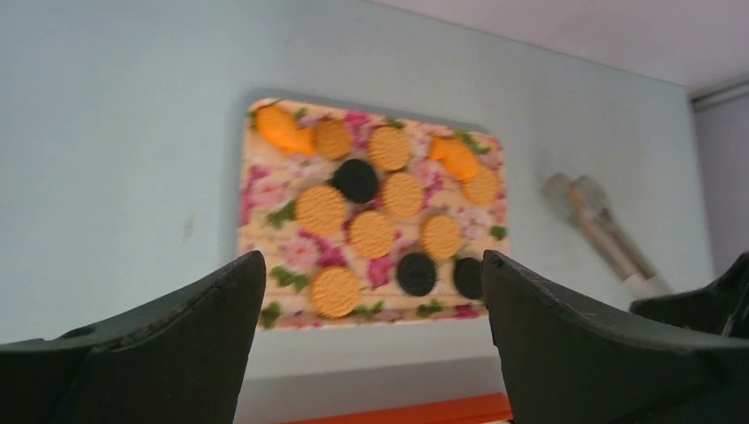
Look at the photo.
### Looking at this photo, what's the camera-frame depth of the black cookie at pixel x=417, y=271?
15.5 inches

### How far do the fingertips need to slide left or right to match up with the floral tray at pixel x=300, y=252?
left by 2.8 inches

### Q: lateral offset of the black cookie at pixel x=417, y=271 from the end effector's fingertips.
right by 1.7 inches

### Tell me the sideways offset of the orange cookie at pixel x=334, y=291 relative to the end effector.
left by 1.5 inches

